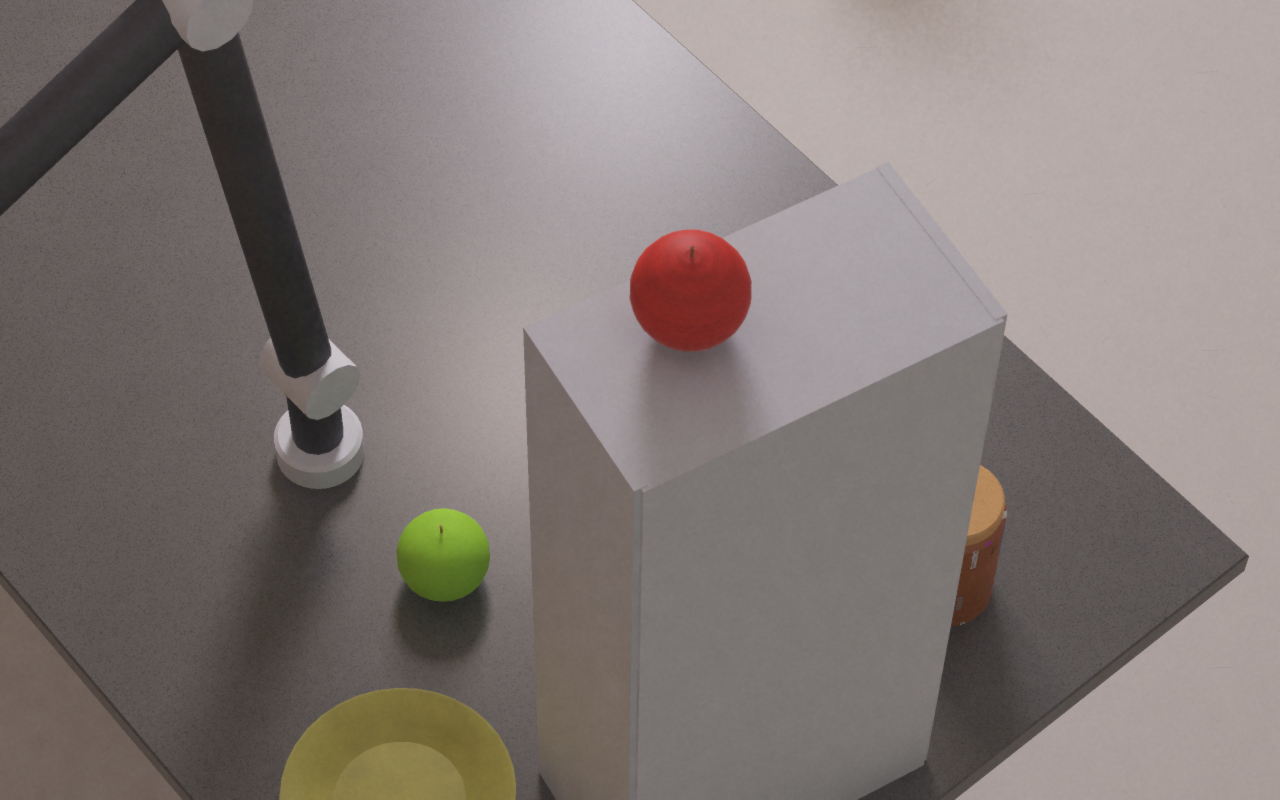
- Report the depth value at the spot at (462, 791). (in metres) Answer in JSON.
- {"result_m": 2.69}
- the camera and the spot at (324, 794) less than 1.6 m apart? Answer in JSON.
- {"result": false}
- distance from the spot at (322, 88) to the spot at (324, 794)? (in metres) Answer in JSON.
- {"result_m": 0.79}
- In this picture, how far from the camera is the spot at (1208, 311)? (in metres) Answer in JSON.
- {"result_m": 4.09}
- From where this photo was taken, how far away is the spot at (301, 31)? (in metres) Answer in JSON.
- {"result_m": 3.17}
